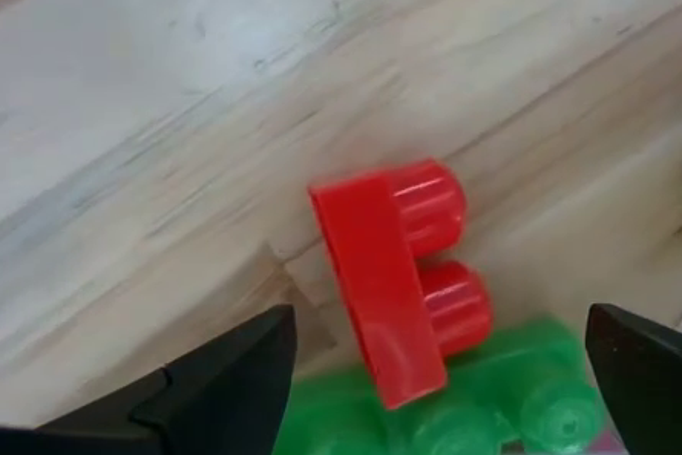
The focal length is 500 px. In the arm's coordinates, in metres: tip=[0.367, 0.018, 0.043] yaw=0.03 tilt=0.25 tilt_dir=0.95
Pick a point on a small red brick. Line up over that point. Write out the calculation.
Small red brick: pixel (400, 278)
Where the gripper would land: (430, 299)
Offset right in the image ≈ -0.009 m
Offset up in the image ≈ 0.007 m
Image right, in the arm's axes = (cos(yaw), sin(yaw)) = (cos(0.03), sin(0.03)) = (1.000, 0.030)
Image up, in the arm's axes = (-sin(yaw), cos(yaw)) = (-0.030, 1.000)
Move = offset right · image right + offset up · image up = -0.009 · (1.000, 0.030) + 0.007 · (-0.030, 1.000) = (-0.009, 0.007) m
Target = tip + move = (0.367, 0.018) + (-0.009, 0.007) = (0.358, 0.025) m
Distance to move = √((-0.009)² + 0.007²) = 0.011 m
Lined up before the move (within 0.02 m)? 0.011 < 0.02, so yes
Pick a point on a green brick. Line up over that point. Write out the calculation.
Green brick: pixel (432, 428)
Where the gripper would land: (430, 299)
Offset right in the image ≈ 0.001 m
Offset up in the image ≈ -0.037 m
Image right, in the arm's axes = (cos(yaw), sin(yaw)) = (cos(0.03), sin(0.03)) = (1.000, 0.030)
Image up, in the arm's axes = (-sin(yaw), cos(yaw)) = (-0.030, 1.000)
Move = offset right · image right + offset up · image up = 0.001 · (1.000, 0.030) + (-0.037) · (-0.030, 1.000) = (0.002, -0.037) m
Target = tip + move = (0.367, 0.018) + (0.002, -0.037) = (0.369, -0.019) m
Distance to move = √(0.002² + (-0.037)²) = 0.037 m
Lined up before the move (within 0.02 m)? 0.037 ≥ 0.02, so no
